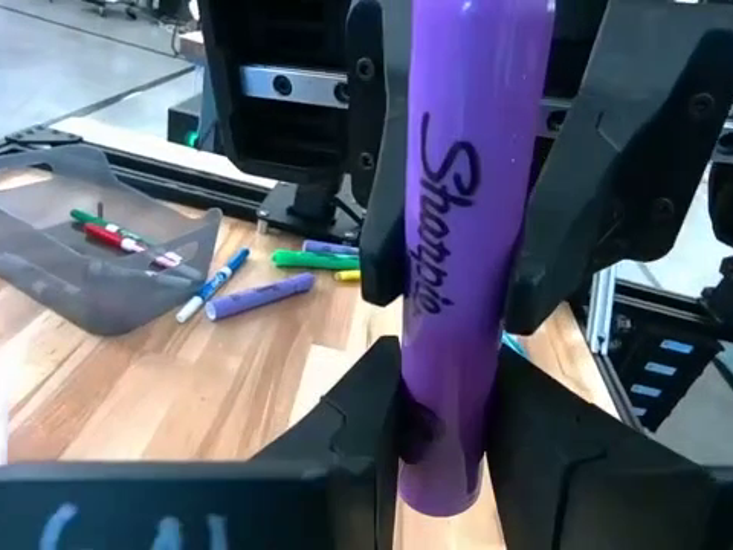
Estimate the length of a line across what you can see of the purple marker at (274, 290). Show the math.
True size ≈ 12.1 cm
Edges: (206, 313), (315, 277)
Size in the image = √((315 - 206)² + (313 - 277)²) = 115 px
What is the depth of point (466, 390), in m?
0.083
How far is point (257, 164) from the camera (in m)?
0.164
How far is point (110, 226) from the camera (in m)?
0.520
